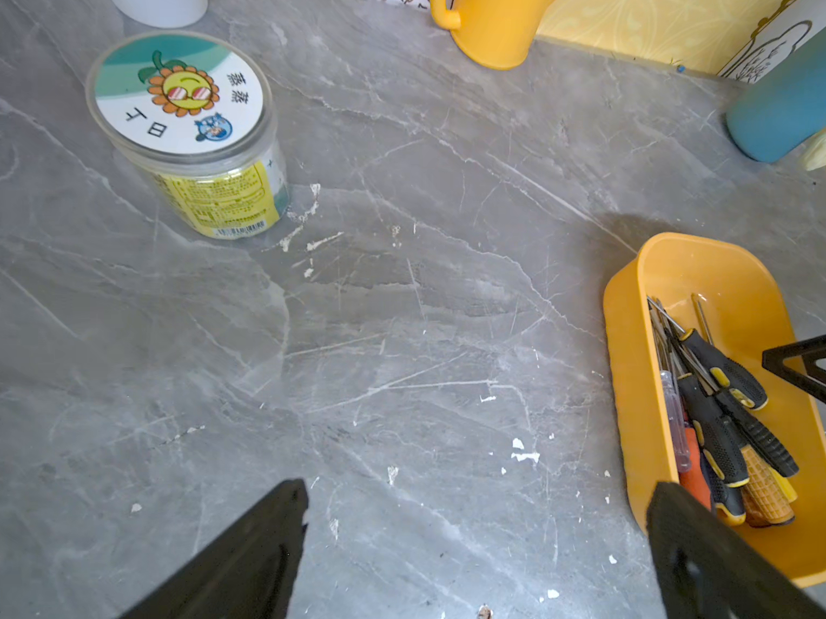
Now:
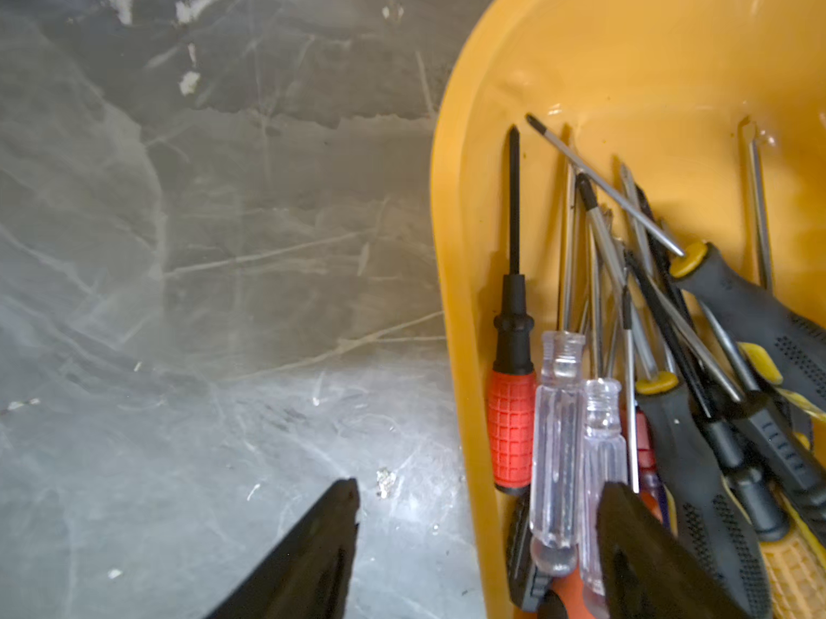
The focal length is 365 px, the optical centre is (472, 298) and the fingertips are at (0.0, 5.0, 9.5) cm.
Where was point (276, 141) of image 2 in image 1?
[344, 295]
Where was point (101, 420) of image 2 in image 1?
[236, 437]
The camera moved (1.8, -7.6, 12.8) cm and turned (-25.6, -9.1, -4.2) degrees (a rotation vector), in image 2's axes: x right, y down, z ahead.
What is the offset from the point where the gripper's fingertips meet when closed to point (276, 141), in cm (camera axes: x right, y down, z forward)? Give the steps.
In image 1: (344, 295)
Lens distortion: small
With the camera's turn undone = (344, 295) rotated by (25.6, 9.1, 4.2) degrees = (403, 115)
Parallax in x = 403 - 276 = 127 px
Pixels from centre = 403 - 472 = -69 px
Depth = (focal length × move right - pixels from centre × move ahead) / parallax = (365 × 1.8 - (-69) × 12.8) / 127 = (657 - (-883.2)) / 127 = 1540.2 / 127 = 12.1 cm
Right of the camera ≈ -6.5 cm
Down from the camera ≈ -4.9 cm
From the fingertips = (right, down, depth) - fingertips = (-6.5, -4.9, 12.1) - (0.0, 5.0, 9.5) = (-6.5, -9.9, 2.6) cm
Would the fingertips close on that exact spot? no
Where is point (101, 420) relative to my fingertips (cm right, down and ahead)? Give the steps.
In image 1: (236, 437)
Lens distortion: small
With the camera's turn undone = (236, 437) rotated by (25.6, 9.1, 4.2) degrees = (318, 250)
Parallax in x = 318 - 101 = 217 px
Pixels from centre = 318 - 472 = -154 px
Depth = (focal length × move right - pixels from centre × move ahead) / parallax = (365 × 1.8 - (-154) × 12.8) / 217 = (657 - (-1971.2)) / 217 = 2628.2 / 217 = 12.1 cm
Right of the camera ≈ -12.4 cm
Down from the camera ≈ 3.8 cm
From the fingertips = (right, down, depth) - fingertips = (-12.4, 3.8, 12.1) - (0.0, 5.0, 9.5) = (-12.4, -1.2, 2.6) cm
Would the fingertips close on that exact spot? no
